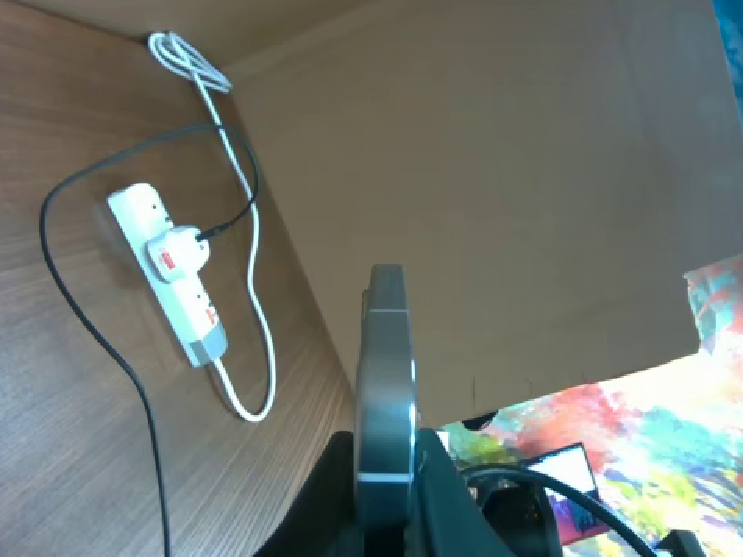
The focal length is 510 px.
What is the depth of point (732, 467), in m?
2.41
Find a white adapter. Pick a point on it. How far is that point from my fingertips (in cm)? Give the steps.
Where the fingertips would meet: pixel (378, 456), depth ≈ 9.5 cm
White adapter: pixel (172, 255), depth ≈ 49.6 cm
Forward = object depth − fingertip depth = 49.6 − 9.5 = 40.1 cm
Right of the fingertips ≈ -20.6 cm
Down from the fingertips ≈ -5.6 cm
Distance = √(forward² + right² + down²) = √(40.1² + (-20.6)² + (-5.6)²) = 45.4 cm
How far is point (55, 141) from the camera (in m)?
0.46
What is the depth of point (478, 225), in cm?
88.5
